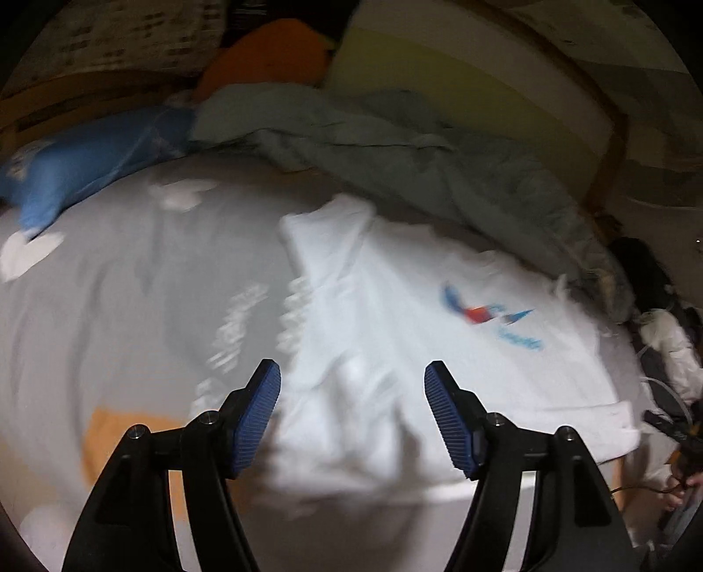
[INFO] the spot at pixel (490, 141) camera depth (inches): 31.6
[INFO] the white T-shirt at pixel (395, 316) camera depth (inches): 10.8
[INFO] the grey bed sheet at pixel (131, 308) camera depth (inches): 6.9
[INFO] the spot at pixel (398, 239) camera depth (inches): 16.5
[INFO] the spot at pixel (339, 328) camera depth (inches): 9.4
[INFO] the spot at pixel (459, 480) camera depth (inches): 6.1
